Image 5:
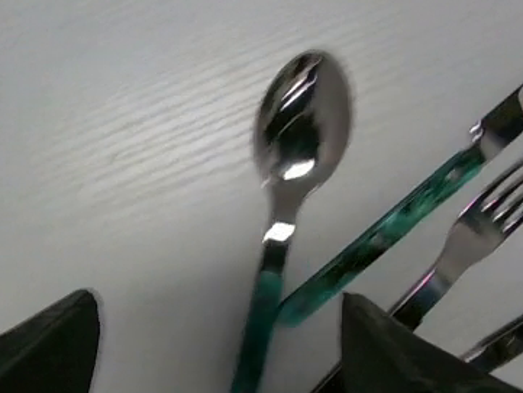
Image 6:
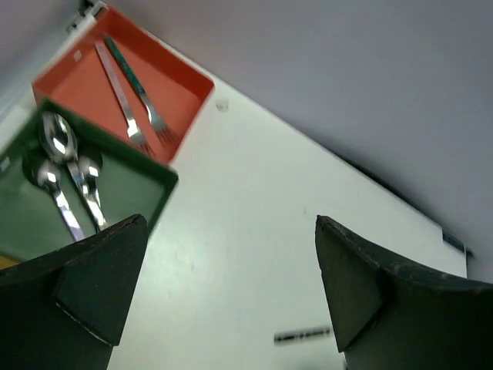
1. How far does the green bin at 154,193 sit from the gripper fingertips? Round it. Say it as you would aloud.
Thirty-five centimetres
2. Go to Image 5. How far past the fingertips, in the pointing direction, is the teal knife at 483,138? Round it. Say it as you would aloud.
Twelve centimetres
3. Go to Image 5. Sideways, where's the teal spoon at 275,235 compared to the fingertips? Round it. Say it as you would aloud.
Two centimetres to the right
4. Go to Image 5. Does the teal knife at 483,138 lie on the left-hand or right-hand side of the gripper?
Right
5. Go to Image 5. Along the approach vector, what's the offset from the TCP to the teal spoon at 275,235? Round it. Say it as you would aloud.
Nine centimetres
